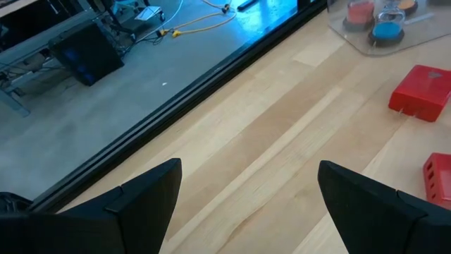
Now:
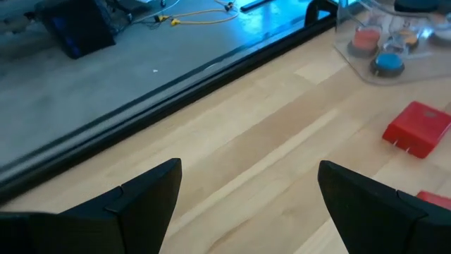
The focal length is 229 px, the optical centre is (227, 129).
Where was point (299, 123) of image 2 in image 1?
[302, 107]
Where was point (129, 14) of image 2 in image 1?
[132, 34]
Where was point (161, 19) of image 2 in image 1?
[163, 33]
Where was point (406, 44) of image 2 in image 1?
[402, 10]
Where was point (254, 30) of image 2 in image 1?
[254, 27]
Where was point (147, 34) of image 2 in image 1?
[152, 50]
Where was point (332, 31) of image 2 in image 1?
[325, 11]
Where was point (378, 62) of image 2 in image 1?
[375, 33]
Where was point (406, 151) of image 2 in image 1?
[413, 116]
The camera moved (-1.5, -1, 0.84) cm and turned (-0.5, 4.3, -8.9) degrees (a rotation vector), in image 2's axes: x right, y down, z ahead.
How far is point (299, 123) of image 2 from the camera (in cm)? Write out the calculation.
Same point in image 1: (302, 107)
Lens distortion: small
Without the rotation = (302, 107) rotated by (0.5, -4.3, 8.9) degrees = (286, 116)
Disparity in x = 286 - 299 = -13 px
Pixels from centre = 286 - 227 = 59 px
Depth = (focal length · move right - pixels from centre · move ahead) / disparity = (229 · (-1.5) - 59 · 0.84) / (-13) = (-343.5 - 49.56) / (-13) = -393.06 / (-13) = 30.2 cm
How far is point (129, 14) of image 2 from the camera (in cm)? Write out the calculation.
Same point in image 1: (132, 34)
Lens distortion: small
Without the rotation = (132, 34) rotated by (0.5, -4.3, 8.9) degrees = (128, 13)
Disparity in x = 128 - 129 = -1 px, too small to triangulate
Estimated depth ≈ 272.4 cm
